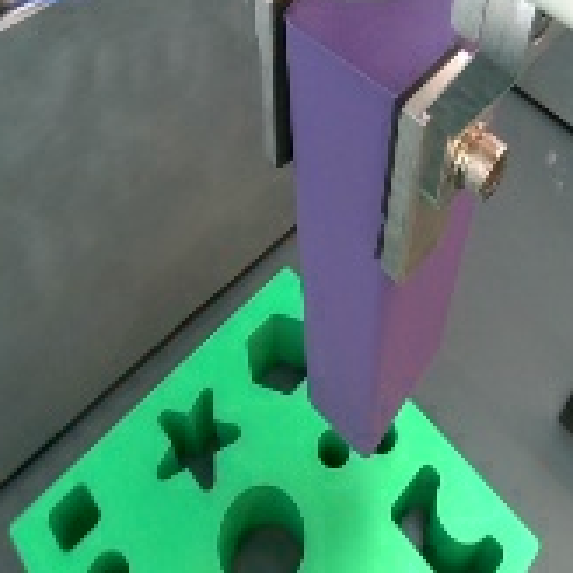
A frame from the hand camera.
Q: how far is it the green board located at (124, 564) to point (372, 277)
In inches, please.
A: 10.1 in.
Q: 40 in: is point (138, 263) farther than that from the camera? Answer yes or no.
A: No.
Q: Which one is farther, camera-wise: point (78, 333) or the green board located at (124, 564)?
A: Point (78, 333).
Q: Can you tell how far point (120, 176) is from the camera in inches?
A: 16.7 in.
